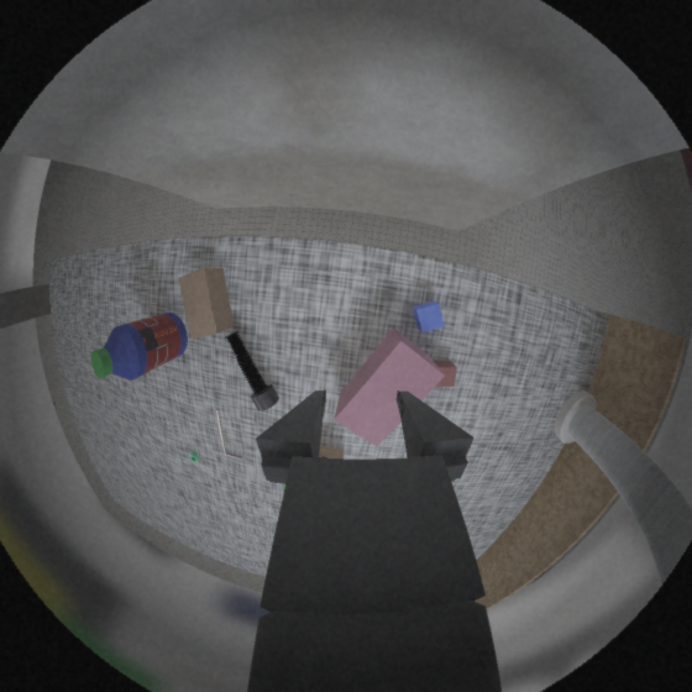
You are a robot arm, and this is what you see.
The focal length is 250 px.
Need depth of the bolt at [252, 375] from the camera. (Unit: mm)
268 millimeters.
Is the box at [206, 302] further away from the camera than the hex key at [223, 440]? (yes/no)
No.
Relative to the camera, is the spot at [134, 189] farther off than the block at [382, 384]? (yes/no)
Yes.
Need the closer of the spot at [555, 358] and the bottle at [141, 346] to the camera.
The bottle at [141, 346].
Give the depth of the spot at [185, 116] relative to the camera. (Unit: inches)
10.1 inches.
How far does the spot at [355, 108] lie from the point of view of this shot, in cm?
28.4 centimeters.
